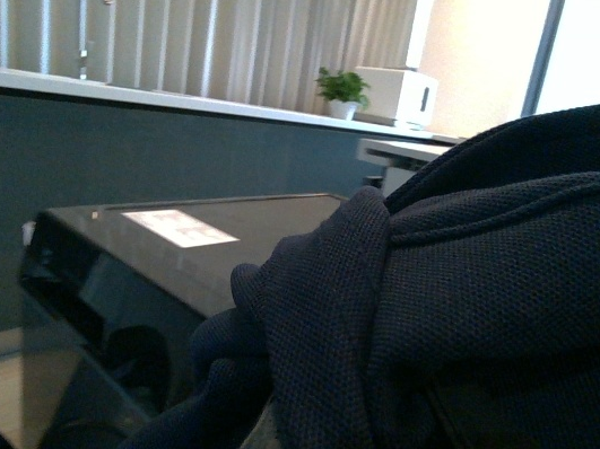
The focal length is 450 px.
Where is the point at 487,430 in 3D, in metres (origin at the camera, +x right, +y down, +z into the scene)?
(0.026, 0.029, 0.062)

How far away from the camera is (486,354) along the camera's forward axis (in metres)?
0.067

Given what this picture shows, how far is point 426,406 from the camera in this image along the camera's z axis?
0.229 feet

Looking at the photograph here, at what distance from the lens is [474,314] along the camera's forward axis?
6.7cm

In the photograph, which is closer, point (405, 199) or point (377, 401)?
point (377, 401)

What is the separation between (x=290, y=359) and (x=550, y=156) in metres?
0.066

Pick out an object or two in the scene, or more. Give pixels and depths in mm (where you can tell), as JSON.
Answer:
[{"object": "plant", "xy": [342, 90]}, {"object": "clothes", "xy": [494, 305], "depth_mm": 67}]

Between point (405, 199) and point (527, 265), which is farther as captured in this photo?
point (405, 199)

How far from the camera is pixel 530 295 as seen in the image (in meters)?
0.067

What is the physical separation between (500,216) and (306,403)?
4.4cm

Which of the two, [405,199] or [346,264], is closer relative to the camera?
[346,264]

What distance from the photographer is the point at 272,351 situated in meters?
0.067

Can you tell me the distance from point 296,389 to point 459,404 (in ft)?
0.081

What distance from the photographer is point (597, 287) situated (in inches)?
2.59

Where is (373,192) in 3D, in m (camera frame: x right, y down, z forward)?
(0.015, -0.007, 0.091)

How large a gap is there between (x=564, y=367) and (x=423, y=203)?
0.039m

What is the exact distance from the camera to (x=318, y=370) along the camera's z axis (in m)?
0.064

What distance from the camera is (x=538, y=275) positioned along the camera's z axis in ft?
0.221
